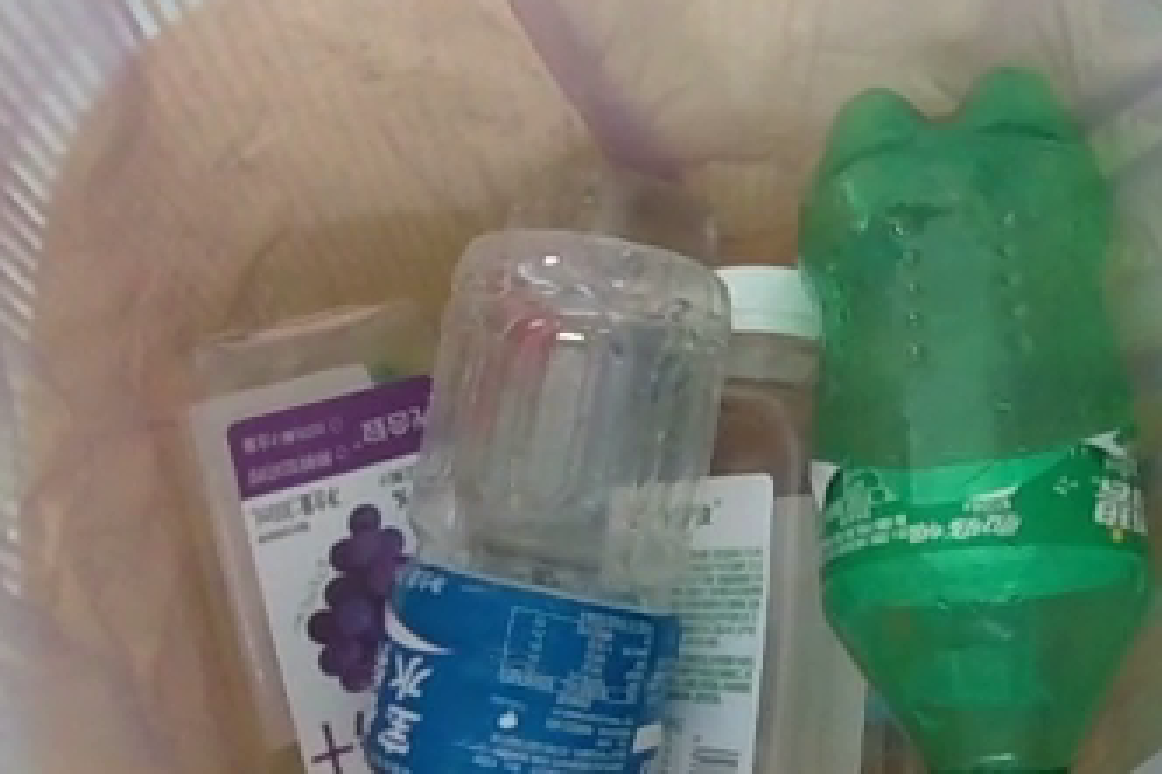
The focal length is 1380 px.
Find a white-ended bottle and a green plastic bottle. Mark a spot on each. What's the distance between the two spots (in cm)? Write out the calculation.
White-ended bottle: pixel (582, 341), depth ≈ 29.1 cm
Green plastic bottle: pixel (988, 516), depth ≈ 25.6 cm
Difference in the image plane ≈ 8.2 cm
Depth difference = 29.1 - 25.6 = 3.5 cm
Distance = √(difference in the image plane² + depth difference²) = √(8.2² + 3.5²) = 8.9 cm
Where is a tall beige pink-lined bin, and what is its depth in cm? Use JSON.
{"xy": [61, 43], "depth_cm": 29.4}
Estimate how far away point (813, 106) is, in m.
0.353
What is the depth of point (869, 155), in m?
0.297
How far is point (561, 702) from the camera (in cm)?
28.0
